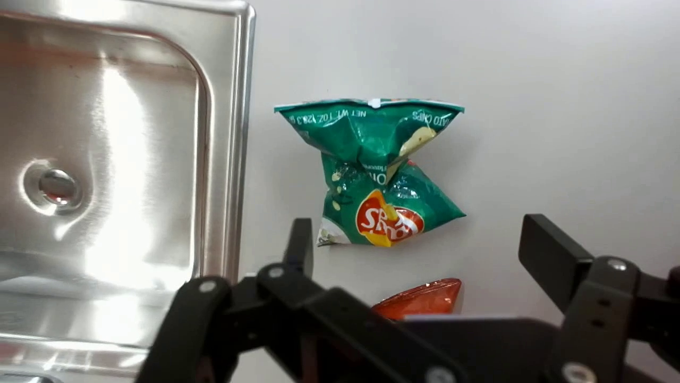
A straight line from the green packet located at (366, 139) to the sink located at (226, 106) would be 13.1cm long.
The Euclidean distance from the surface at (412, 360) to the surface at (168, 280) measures 36.3cm.
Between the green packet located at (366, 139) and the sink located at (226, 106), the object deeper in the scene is the sink.
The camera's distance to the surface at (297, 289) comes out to 10.8cm.
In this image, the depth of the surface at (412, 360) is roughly 7.3cm.
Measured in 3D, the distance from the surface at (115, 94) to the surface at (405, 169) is 25.1cm.
